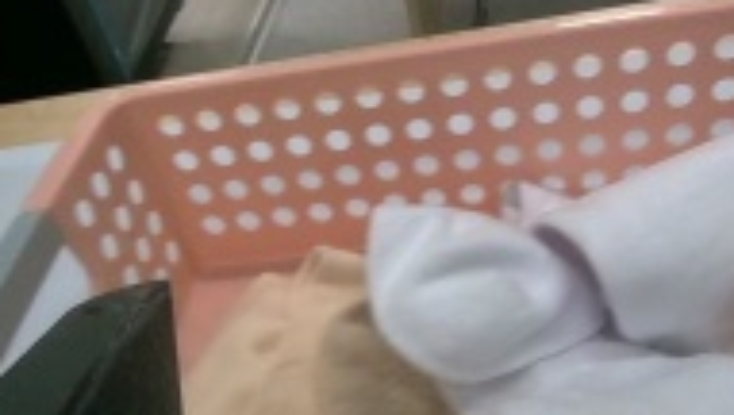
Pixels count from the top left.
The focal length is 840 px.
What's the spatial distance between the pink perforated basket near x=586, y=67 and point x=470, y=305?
Roughly 0.104 metres.

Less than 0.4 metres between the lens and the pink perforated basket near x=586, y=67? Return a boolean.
true

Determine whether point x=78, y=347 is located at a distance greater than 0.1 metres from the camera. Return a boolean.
false

